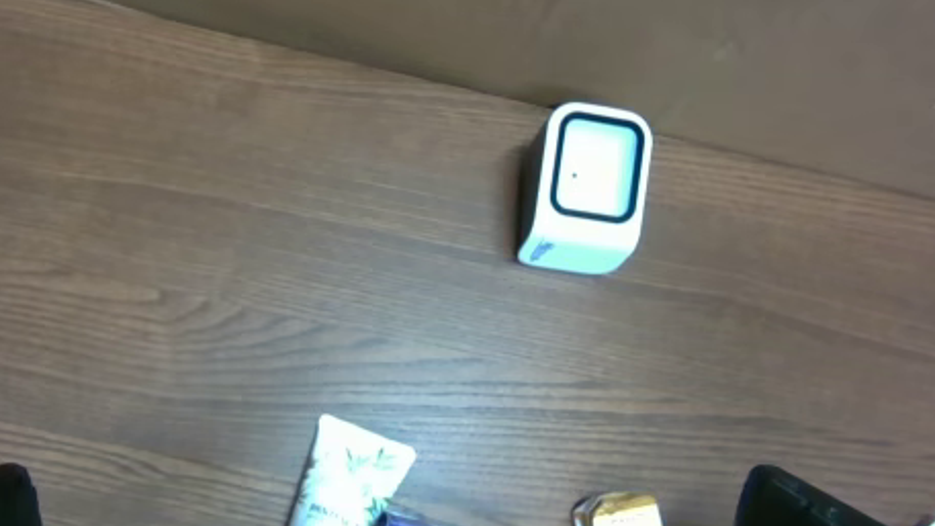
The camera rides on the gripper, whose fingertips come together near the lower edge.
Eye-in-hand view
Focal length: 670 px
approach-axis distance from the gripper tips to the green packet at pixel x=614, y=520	27.3 centimeters.
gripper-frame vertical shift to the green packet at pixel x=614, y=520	Down: 29.8 centimeters.
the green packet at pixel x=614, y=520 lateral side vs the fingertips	Right.
